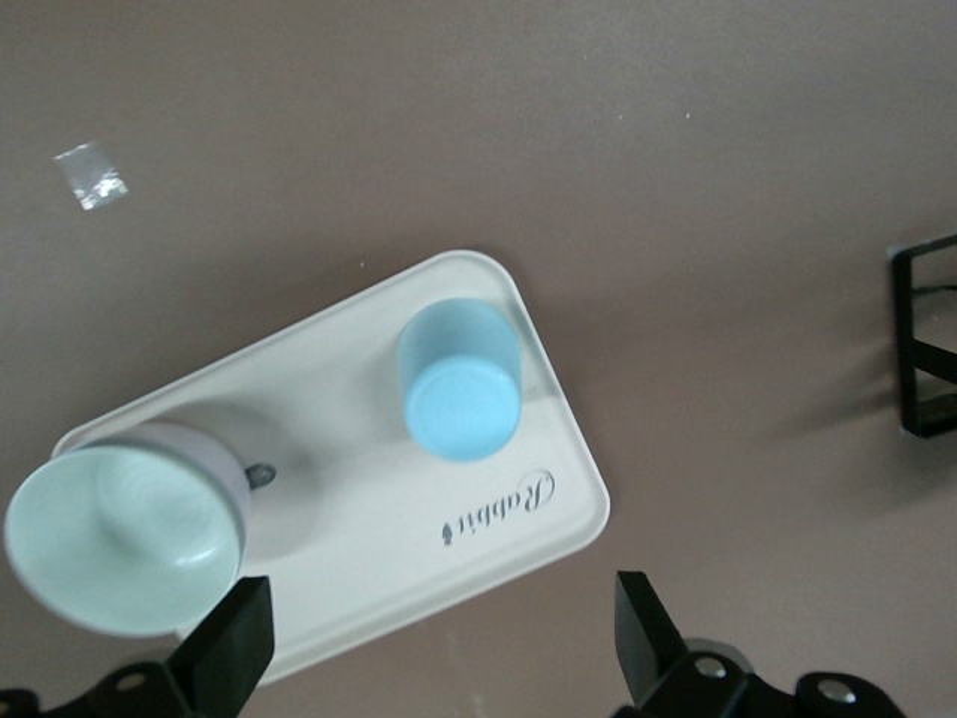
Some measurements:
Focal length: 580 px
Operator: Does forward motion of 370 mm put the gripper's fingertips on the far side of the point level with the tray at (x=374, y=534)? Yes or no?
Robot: Yes.
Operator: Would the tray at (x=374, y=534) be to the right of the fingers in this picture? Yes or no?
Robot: No.
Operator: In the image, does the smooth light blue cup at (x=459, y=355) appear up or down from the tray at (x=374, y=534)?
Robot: Up.
